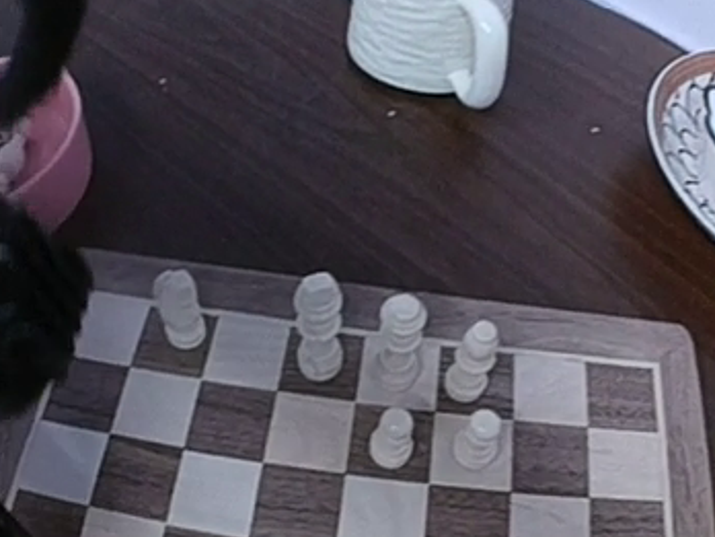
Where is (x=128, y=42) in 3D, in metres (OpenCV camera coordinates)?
(-0.155, -0.151, 0.437)

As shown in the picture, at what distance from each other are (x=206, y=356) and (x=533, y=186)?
0.653 ft

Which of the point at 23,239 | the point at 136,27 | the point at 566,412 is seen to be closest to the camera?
the point at 23,239

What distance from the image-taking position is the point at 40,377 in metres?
0.095

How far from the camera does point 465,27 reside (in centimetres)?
37.0

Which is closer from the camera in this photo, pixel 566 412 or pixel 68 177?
pixel 566 412

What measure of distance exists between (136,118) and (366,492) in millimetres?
261

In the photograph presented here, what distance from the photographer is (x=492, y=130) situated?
0.394 meters

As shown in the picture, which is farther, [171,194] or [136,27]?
[136,27]

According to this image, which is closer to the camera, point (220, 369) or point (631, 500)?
point (631, 500)

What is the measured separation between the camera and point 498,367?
27.5 cm

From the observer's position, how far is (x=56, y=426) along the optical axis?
0.829ft

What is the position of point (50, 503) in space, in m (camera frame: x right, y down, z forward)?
(-0.115, 0.087, 0.234)

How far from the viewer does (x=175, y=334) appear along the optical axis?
27.0cm

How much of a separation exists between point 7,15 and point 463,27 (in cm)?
34.2

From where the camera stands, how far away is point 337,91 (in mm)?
409

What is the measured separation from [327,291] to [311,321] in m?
0.013

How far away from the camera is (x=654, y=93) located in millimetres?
362

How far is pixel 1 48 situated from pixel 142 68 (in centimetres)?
12.1

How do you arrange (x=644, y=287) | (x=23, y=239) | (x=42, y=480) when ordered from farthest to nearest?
(x=644, y=287)
(x=42, y=480)
(x=23, y=239)

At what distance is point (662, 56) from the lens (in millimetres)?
452

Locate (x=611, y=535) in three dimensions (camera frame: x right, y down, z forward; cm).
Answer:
(9.3, 9.9, 23.3)

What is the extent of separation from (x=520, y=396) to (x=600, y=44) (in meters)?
0.299
